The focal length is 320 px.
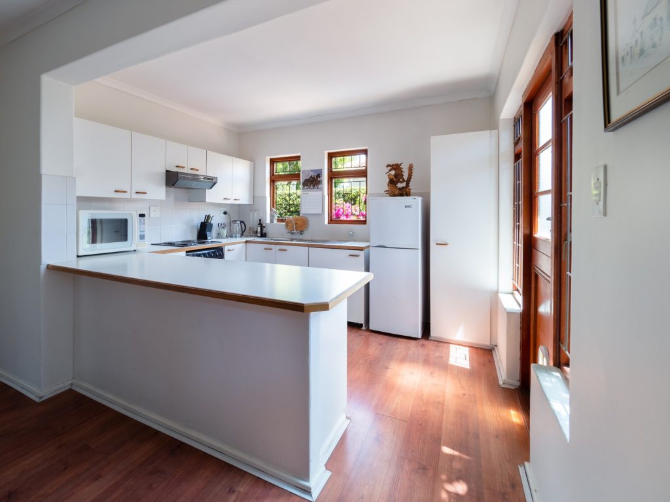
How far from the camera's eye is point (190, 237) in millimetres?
4035

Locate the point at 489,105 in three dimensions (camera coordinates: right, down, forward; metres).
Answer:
(1.58, -1.48, 3.31)

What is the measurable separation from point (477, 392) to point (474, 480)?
0.81m

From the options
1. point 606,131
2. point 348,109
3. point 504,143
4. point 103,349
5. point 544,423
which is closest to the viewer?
point 606,131

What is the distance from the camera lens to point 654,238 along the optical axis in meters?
0.55

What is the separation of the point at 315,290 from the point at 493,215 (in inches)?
82.2

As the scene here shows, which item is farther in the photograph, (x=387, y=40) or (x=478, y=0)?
(x=387, y=40)

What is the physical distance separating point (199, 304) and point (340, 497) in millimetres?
1080

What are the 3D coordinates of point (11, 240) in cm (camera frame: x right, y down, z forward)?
(-220, -7, 221)

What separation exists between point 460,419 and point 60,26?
3.32 metres

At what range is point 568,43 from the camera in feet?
4.38

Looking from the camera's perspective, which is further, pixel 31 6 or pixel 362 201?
pixel 362 201

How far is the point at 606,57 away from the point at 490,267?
2366mm

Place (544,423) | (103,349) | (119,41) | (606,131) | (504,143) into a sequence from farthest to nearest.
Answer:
1. (504,143)
2. (103,349)
3. (119,41)
4. (544,423)
5. (606,131)

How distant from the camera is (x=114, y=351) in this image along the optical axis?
2012 millimetres

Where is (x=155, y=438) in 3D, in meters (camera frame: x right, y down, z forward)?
(-0.97, 1.01, 1.74)

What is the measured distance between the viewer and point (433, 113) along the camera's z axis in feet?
11.6

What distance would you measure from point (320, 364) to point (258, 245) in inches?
107

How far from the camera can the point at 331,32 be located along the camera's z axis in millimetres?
2285

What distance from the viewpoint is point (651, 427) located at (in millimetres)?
551

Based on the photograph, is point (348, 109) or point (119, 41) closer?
point (119, 41)

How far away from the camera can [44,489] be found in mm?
1426

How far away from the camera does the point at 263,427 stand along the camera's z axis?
1.50 metres
